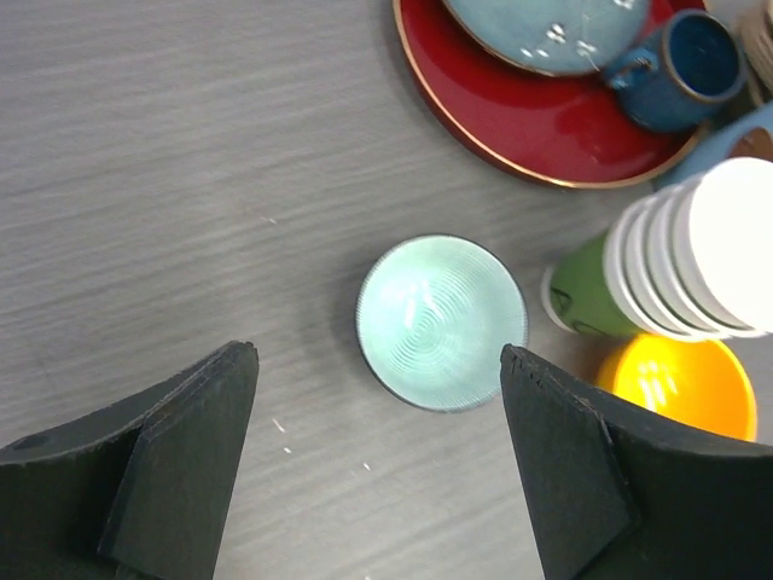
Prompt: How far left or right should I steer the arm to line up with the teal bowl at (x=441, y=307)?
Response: Just about 43 millimetres right.

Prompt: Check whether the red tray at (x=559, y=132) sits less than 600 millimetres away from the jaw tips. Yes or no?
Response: yes

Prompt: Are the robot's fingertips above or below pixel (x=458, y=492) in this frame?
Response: The robot's fingertips appear above pixel (x=458, y=492) in the frame.

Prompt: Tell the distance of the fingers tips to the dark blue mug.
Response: About 359 millimetres.

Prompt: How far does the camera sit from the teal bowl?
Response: Roughly 344 millimetres from the viewpoint.

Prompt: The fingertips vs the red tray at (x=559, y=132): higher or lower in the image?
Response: In the image, the fingertips appear lower than the red tray at (x=559, y=132).

